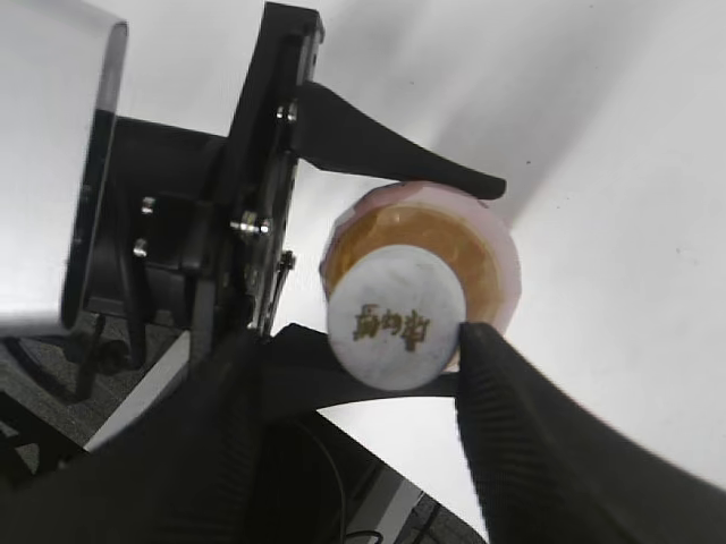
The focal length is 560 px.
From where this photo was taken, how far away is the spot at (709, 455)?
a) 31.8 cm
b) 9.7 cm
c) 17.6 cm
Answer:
a
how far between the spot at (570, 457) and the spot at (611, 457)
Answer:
0.6 cm
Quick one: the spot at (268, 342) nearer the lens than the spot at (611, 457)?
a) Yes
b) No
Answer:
b
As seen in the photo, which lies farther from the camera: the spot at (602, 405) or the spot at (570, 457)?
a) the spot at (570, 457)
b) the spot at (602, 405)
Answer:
b
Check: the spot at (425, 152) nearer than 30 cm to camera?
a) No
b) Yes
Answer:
b
